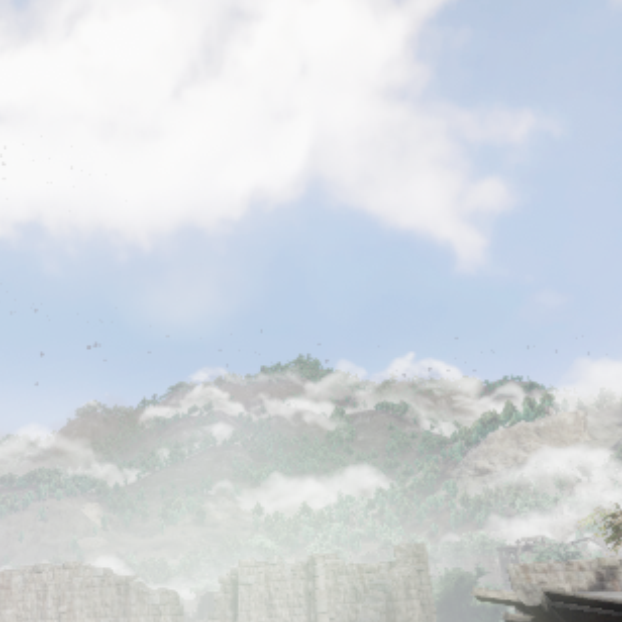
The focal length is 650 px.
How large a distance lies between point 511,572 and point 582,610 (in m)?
17.3

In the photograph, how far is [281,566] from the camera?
1418 inches

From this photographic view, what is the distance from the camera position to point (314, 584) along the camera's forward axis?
34384mm

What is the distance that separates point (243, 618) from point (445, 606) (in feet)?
139

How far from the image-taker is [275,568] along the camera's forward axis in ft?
119

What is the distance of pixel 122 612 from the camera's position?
1127 inches

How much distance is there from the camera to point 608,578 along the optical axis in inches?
1004

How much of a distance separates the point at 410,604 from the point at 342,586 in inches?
181

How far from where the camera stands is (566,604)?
10864 millimetres

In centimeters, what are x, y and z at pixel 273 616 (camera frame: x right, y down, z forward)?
(-234, 1759, 3518)

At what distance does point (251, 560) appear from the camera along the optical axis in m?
35.9

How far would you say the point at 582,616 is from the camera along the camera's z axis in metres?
11.3

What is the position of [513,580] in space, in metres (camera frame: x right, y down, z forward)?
(7.73, 11.03, 26.60)

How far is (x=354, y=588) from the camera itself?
33.9 meters

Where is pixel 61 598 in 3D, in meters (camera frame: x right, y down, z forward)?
(-12.71, 14.87, 29.91)
